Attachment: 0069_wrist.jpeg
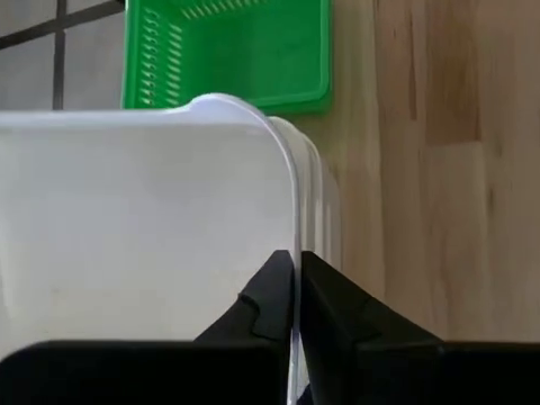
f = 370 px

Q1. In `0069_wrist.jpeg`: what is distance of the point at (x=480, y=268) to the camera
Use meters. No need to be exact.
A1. 0.27

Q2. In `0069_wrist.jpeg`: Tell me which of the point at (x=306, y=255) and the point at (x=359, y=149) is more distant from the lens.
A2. point at (x=359, y=149)

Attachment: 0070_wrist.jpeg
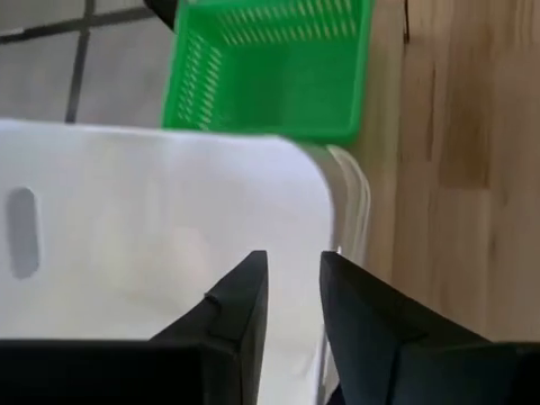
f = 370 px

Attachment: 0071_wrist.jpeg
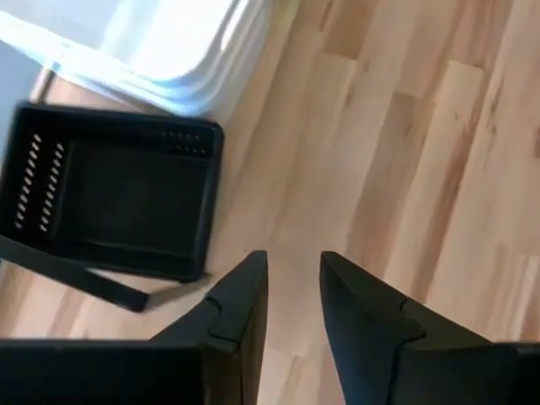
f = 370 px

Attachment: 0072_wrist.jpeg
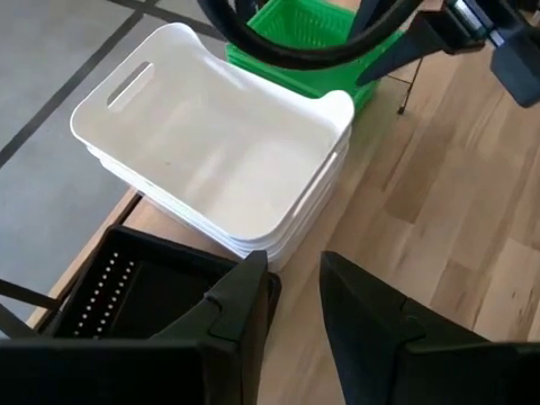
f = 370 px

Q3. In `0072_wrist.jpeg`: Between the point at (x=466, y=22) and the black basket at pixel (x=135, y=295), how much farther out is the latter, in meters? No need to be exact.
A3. 0.11

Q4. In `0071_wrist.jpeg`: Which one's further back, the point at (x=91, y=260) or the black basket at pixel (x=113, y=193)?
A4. black basket at pixel (x=113, y=193)

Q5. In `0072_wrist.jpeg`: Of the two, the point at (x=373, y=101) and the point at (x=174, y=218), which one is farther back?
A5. point at (x=373, y=101)

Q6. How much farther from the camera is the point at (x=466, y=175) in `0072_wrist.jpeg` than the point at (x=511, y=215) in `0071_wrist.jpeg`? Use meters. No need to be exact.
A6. 0.07

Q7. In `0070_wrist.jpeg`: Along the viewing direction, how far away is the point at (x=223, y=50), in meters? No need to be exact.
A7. 0.38

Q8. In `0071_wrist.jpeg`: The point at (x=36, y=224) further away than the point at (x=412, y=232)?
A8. No

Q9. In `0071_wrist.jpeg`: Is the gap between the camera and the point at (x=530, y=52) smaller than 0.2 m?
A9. No

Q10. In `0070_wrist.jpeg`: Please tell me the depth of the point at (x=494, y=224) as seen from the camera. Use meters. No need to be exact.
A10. 0.29

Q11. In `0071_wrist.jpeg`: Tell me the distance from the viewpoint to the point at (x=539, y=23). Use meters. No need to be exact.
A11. 0.38

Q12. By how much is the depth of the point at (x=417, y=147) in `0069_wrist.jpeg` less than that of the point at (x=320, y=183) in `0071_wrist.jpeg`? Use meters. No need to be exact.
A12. 0.07

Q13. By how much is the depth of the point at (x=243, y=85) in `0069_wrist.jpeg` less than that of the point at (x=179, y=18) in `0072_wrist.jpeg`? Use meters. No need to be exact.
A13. 1.52

